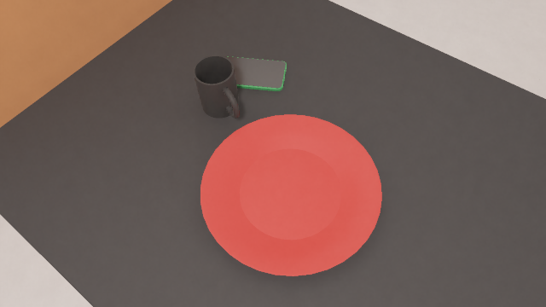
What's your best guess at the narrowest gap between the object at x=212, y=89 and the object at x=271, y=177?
1.7 cm
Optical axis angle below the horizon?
57°
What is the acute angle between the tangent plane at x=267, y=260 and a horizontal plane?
18°
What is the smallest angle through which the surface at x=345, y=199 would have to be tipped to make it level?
17°
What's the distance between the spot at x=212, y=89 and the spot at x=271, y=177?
16.6 cm
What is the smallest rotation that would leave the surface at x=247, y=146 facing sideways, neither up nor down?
72°
